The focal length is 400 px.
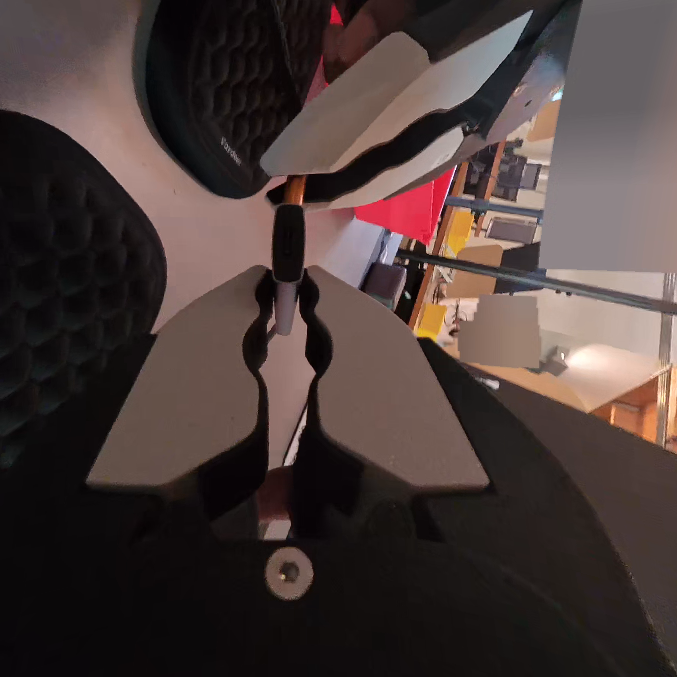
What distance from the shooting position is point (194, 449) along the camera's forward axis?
0.069 meters

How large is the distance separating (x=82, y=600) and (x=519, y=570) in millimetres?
55

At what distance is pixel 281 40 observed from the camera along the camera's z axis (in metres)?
0.223

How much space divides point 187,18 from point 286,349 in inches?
13.03

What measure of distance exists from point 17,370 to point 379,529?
0.148 m

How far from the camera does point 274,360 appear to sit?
0.430 m

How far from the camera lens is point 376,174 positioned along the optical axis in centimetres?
14.6

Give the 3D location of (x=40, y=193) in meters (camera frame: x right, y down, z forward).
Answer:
(-0.106, -0.051, 0.126)

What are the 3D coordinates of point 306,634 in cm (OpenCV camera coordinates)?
(-0.4, 3.2, 4.9)

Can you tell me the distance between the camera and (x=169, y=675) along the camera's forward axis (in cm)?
4.4

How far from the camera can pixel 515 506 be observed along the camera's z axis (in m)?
0.069

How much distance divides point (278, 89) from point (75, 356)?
198mm

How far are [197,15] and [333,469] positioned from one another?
20.2 centimetres

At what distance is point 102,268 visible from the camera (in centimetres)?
15.9

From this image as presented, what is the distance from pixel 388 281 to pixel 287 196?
589mm

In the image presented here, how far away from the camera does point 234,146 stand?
216 millimetres

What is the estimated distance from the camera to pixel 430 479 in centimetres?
7.1

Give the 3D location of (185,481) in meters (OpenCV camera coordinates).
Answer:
(-0.025, 0.022, 0.065)
